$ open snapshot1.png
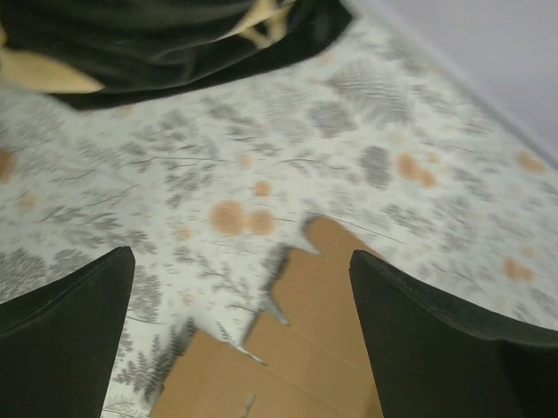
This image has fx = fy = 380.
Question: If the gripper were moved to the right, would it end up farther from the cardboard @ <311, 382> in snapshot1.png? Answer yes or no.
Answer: no

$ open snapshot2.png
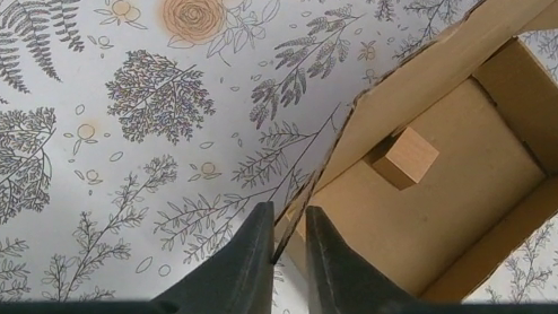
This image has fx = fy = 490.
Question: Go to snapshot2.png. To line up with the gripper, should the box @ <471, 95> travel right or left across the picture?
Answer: left

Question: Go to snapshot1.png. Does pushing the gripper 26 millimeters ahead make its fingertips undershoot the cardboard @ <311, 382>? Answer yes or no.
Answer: yes

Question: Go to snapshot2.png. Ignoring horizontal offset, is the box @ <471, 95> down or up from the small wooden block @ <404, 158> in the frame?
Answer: up

